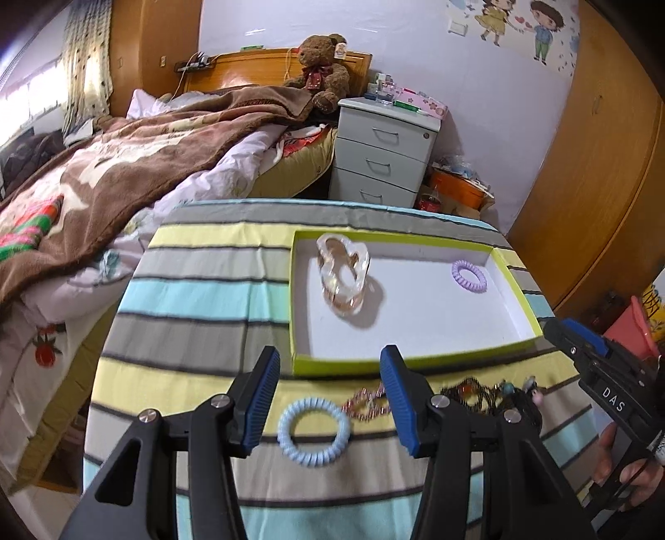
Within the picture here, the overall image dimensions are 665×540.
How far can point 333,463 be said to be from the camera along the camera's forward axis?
153mm

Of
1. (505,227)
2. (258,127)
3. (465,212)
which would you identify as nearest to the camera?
(258,127)

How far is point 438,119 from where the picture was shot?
899 millimetres

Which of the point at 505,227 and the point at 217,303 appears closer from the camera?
the point at 217,303

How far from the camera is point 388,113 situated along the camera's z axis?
0.779 meters

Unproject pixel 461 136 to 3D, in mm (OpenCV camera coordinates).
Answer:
(708, -798, 1054)

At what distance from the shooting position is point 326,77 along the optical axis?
829 millimetres

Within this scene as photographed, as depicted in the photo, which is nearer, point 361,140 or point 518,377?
point 518,377

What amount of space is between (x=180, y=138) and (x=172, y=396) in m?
0.959

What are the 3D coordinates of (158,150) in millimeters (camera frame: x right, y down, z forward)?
(-577, -460, 636)

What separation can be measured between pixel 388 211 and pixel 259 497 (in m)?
0.392

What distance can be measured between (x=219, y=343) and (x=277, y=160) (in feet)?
2.367

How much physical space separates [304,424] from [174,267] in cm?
21.9

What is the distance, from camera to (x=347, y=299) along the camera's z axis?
0.748ft

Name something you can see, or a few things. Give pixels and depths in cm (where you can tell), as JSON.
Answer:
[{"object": "shallow lime-green tray", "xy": [362, 366], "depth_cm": 18.5}, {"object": "pale blue coil hair tie", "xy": [314, 432]}, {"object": "purple coil hair tie", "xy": [469, 276]}, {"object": "small pinkish beaded bracelet", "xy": [368, 405]}]

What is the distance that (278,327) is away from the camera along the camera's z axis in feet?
0.736

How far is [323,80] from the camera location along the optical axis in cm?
84.5

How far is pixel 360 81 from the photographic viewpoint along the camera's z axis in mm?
993
